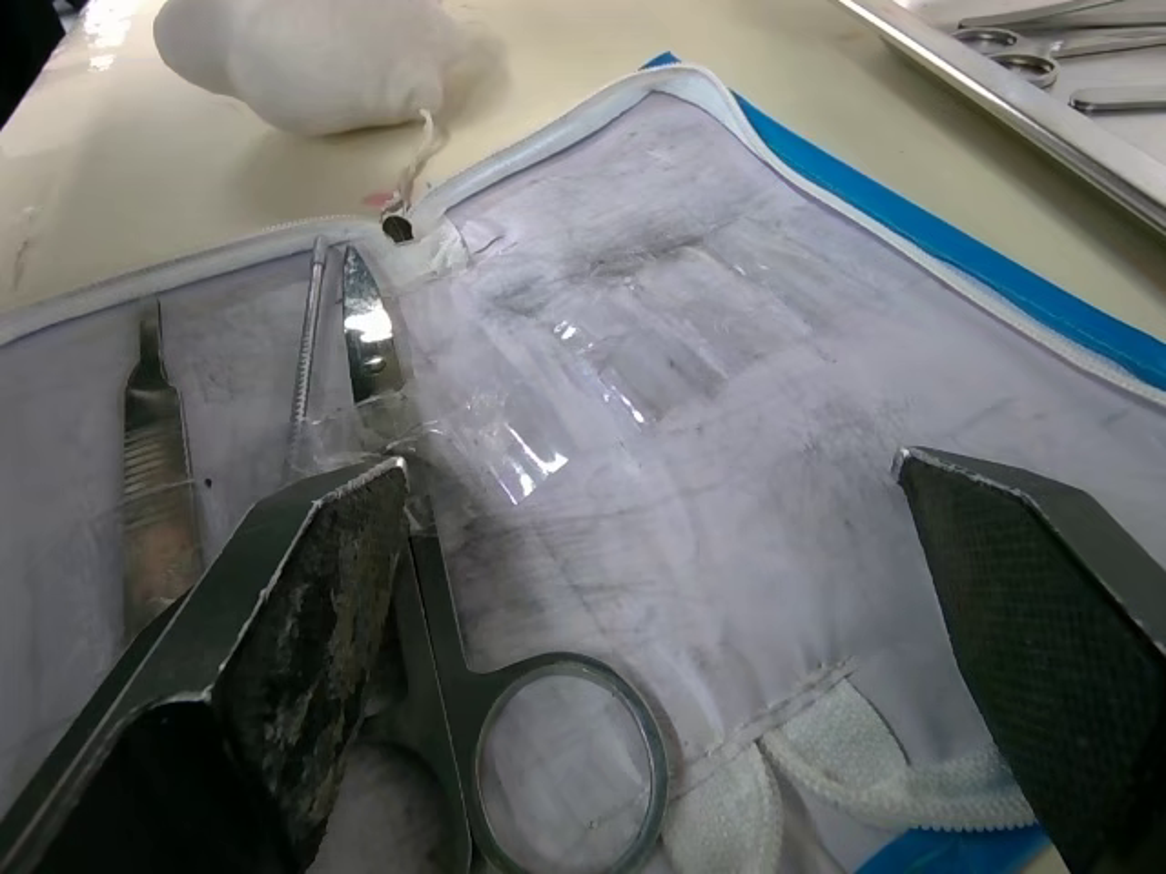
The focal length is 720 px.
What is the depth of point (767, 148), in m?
0.158
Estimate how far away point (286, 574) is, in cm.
6.4
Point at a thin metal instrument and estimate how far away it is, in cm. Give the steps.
Pixel: (159, 510)
Edges: (124, 470), (187, 469)
Size in the image = sqrt((187 - 124)^2 + (470 - 469)^2) = 63 px
Actual size ≈ 1.0 cm
Depth = focal length * actual size / size in the image = 720 * 1.0 / 63 = 11.4 cm
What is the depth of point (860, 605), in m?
0.092
